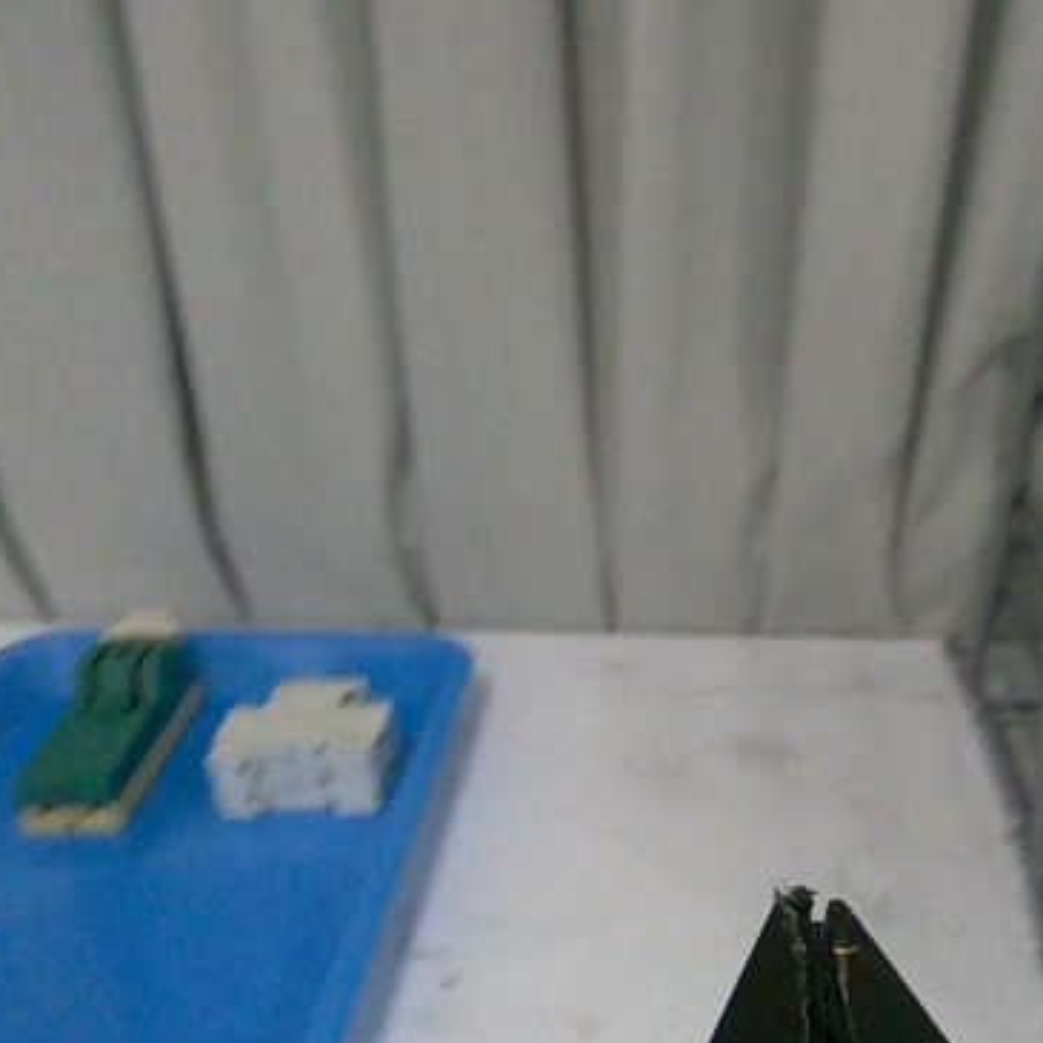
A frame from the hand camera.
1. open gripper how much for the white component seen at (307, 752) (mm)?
82
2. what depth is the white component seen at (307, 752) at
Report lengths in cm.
51.9
